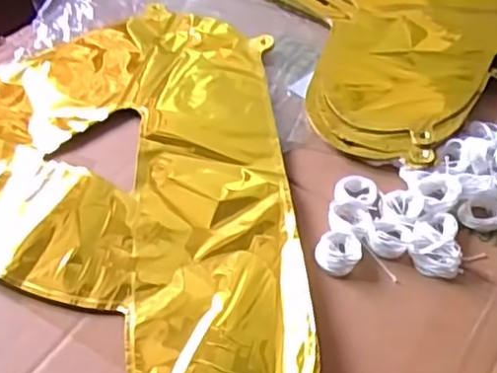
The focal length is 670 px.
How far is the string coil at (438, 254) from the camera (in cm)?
41.3
